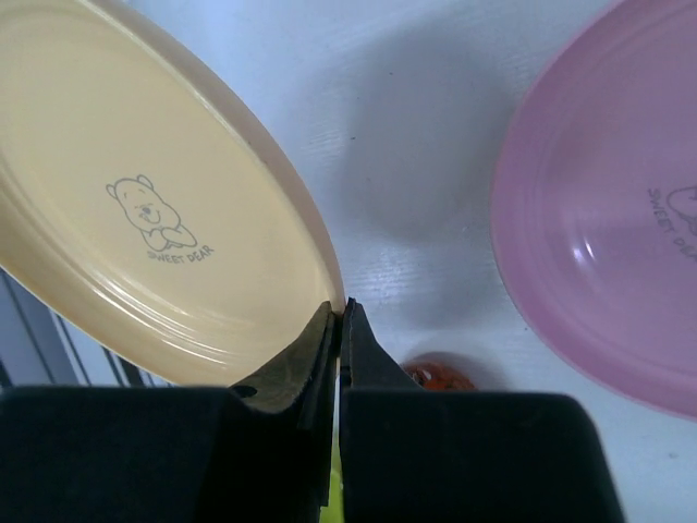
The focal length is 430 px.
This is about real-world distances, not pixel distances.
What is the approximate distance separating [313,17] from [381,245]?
0.494 ft

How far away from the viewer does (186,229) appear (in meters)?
0.172

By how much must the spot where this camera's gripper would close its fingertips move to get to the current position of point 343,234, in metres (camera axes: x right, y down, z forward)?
(-0.004, -0.036, 0.154)

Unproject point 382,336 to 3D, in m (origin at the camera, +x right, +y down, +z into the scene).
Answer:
(0.019, 0.056, 0.313)

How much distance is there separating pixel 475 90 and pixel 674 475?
0.794 ft

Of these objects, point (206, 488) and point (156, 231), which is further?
point (156, 231)

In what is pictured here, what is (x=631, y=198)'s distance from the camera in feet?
0.675

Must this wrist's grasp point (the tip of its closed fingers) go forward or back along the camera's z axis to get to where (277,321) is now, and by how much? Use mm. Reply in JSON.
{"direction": "forward", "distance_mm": 38}

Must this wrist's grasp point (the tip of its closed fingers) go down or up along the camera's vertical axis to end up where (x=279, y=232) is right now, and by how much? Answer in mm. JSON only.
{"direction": "up", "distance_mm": 28}

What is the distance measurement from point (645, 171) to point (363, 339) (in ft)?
0.576

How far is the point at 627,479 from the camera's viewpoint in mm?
252

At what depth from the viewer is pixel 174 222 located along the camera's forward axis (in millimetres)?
172

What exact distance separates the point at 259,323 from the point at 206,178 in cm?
7.5

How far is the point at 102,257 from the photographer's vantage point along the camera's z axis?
21.4 centimetres

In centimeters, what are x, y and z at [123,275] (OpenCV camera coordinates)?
(-12.0, 0.8, 21.8)

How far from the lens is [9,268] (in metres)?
0.205

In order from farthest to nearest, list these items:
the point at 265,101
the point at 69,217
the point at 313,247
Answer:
the point at 265,101 > the point at 69,217 > the point at 313,247

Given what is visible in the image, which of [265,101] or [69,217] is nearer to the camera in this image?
[69,217]

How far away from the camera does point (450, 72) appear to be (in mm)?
235

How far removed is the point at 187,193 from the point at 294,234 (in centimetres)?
4.5

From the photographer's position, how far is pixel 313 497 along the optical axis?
0.074m

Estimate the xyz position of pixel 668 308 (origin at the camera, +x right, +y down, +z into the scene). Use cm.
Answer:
(15.5, 2.5, 21.1)

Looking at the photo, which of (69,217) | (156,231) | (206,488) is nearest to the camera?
(206,488)

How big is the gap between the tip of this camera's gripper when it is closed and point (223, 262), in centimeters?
5.9

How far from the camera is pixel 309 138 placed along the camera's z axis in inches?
11.55

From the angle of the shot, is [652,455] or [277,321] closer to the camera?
[277,321]

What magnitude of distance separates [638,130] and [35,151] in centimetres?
26.4
